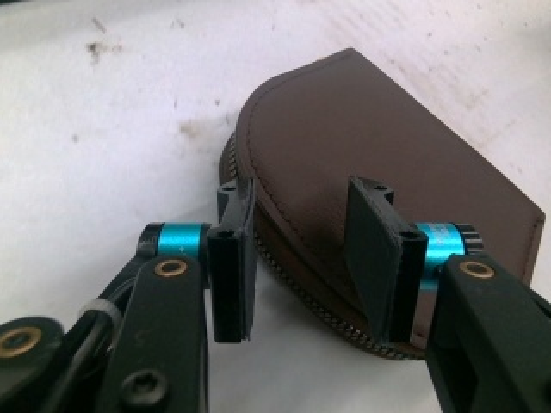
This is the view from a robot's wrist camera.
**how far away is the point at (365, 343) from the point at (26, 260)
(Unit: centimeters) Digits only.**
10.3

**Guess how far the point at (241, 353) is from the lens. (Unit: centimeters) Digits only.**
11.0

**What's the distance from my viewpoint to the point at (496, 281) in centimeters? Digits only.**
6.7

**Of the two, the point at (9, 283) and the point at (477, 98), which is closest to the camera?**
point at (9, 283)

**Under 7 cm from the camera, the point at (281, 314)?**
nope

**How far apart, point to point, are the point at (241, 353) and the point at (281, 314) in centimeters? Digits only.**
1.7

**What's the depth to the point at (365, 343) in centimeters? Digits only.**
11.7

